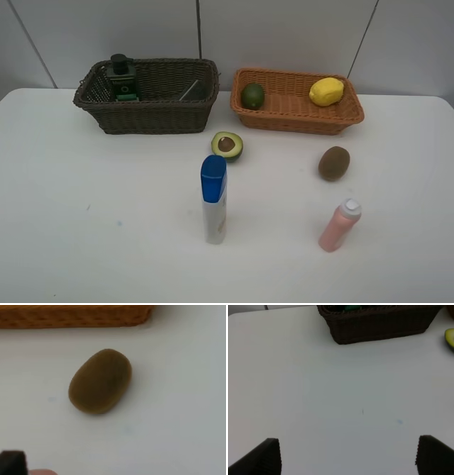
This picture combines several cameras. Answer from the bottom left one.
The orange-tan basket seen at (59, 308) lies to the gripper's left.
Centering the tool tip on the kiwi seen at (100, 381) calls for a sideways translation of 6 cm left.
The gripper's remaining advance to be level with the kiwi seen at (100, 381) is 31 cm.
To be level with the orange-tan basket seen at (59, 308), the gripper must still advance 40 cm.
